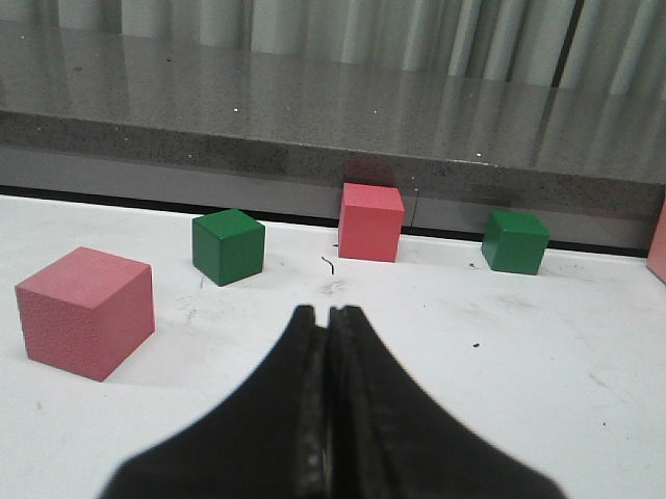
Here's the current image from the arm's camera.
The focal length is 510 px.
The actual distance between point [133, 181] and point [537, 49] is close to 92.9 cm.
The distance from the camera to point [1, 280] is 43.0 cm.
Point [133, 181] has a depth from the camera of 57.5 cm.
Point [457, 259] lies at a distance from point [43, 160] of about 46.5 cm.
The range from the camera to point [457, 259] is 55.5 cm.
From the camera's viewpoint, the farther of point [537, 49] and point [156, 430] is point [537, 49].
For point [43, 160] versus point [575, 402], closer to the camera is point [575, 402].
